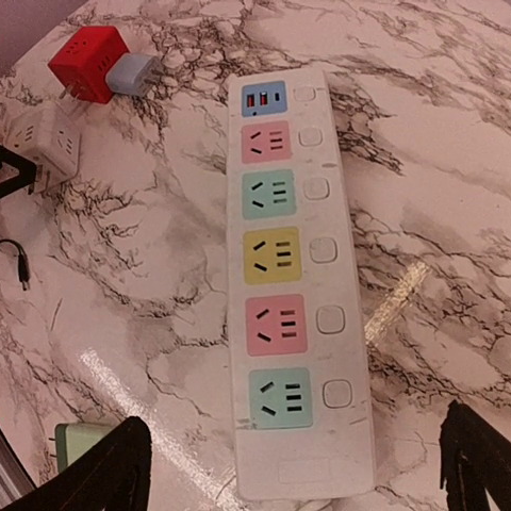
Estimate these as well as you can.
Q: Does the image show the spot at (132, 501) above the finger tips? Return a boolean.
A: False
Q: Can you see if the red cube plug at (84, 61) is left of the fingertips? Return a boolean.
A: True
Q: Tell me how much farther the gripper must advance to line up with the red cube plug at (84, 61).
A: Roughly 26.3 cm
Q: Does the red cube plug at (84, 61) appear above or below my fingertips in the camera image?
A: Above
